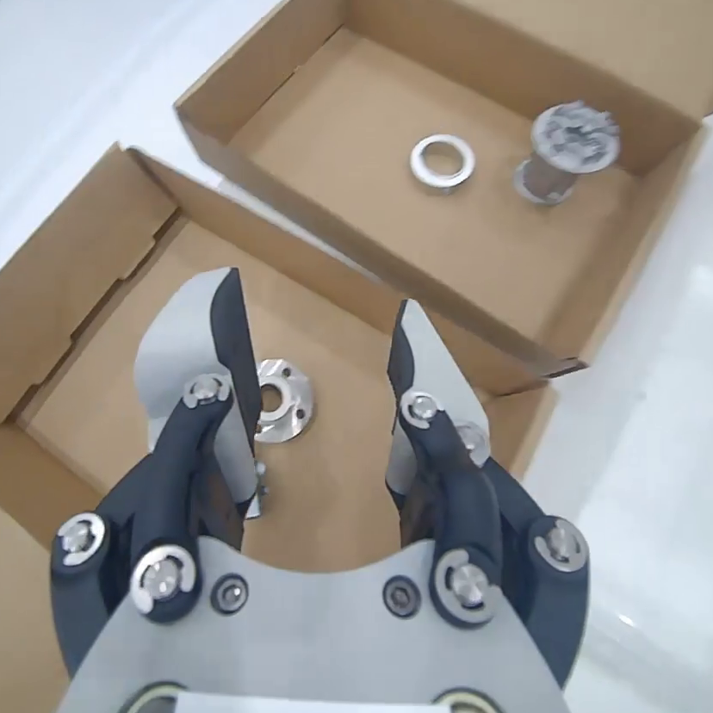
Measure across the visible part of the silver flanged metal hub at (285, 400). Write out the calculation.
True span ≈ 5.5 cm
Edges: (283, 443), (287, 361)
Span in pixels = √((287 - 283)² + (443 - 361)²) = 82 px
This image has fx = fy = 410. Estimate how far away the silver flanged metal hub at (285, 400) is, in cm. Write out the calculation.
Depth = focal length · true span / span in pixels = 410 · 5.5 / 82 = 27.5 cm
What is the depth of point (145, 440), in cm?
30.1
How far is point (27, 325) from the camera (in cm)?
28.8
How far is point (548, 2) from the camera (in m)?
0.293
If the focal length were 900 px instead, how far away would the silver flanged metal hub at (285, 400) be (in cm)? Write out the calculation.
Depth = focal length · true span / span in pixels = 900 · 5.5 / 82 = 60.4 cm
